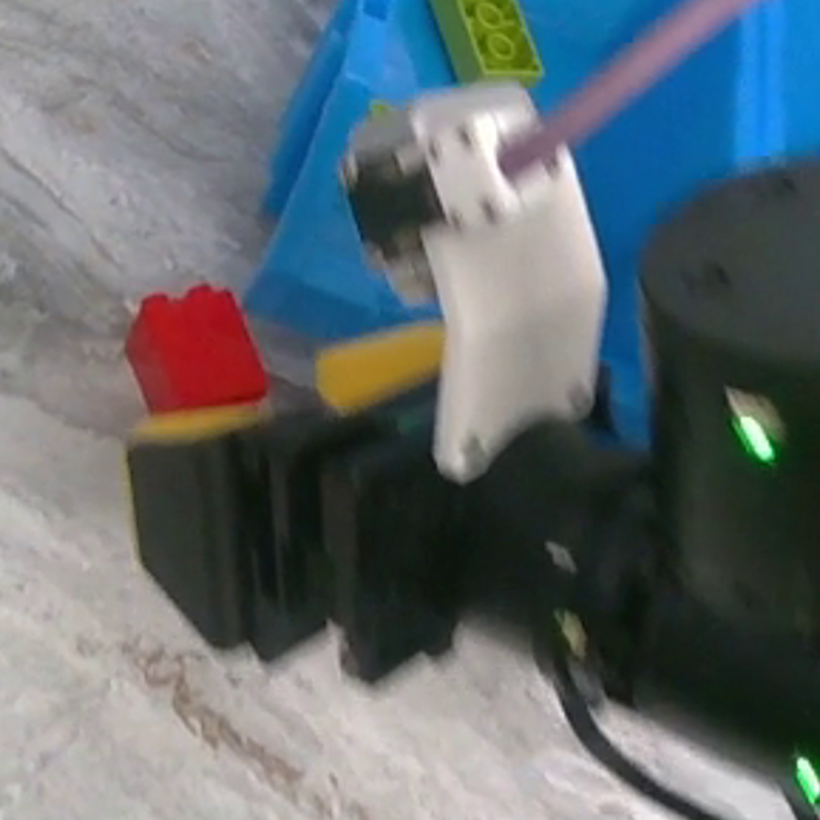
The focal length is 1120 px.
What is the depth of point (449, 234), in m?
0.224
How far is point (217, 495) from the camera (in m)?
0.248
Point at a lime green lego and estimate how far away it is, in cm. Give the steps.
Pixel: (480, 15)
Endpoints: (440, 33), (518, 5)
Apparent span = √((518 - 440)² + (33 - 5)²) = 83 px
True span ≈ 3.8 cm
Distance from the camera = focal length · true span / apparent span = 1120 · 3.8 / 83 = 51.3 cm
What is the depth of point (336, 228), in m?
0.362
